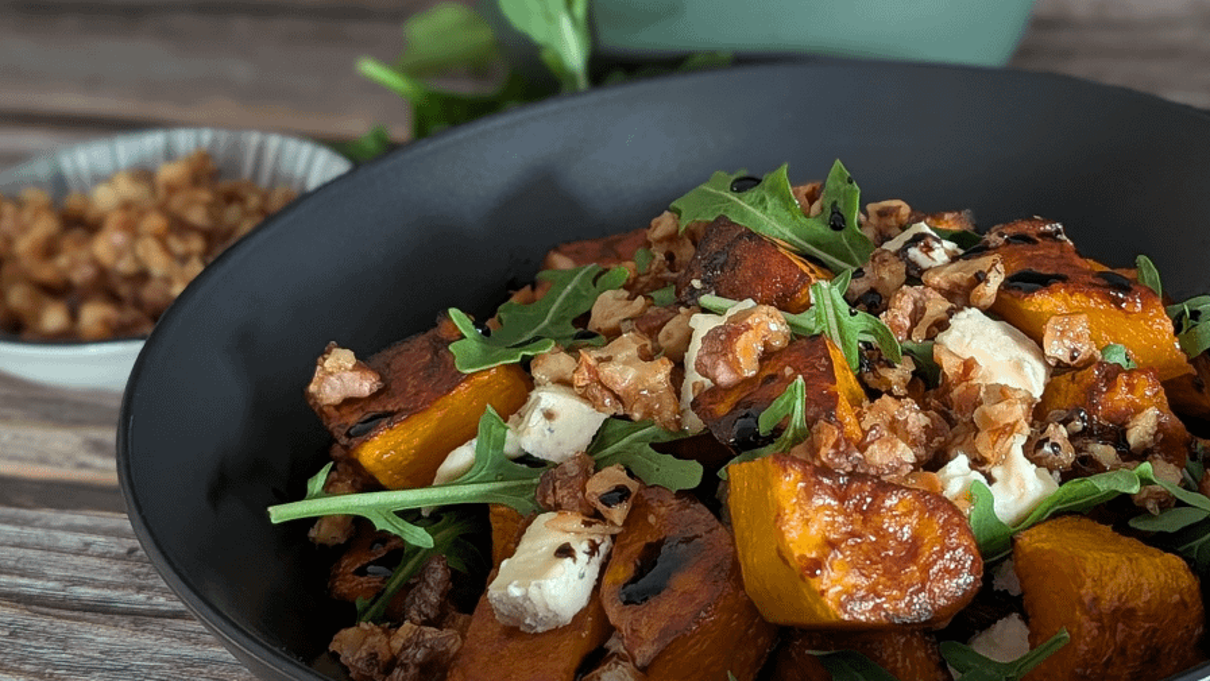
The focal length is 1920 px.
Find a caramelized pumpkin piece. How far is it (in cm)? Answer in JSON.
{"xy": [849, 549], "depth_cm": 31.9}
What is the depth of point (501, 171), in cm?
44.0
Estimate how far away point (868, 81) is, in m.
0.454
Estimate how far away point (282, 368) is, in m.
0.398
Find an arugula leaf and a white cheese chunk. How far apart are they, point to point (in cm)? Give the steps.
Arugula leaf: at (456, 492), depth ≈ 35.9 cm
White cheese chunk: at (548, 576), depth ≈ 33.4 cm
Offset across the image ≈ 2.3 cm
Depth offset = 35.9 - 33.4 = 2.5 cm
Distance = √(offset across the image² + depth offset²) = √(2.3² + 2.5²) = 3.4 cm
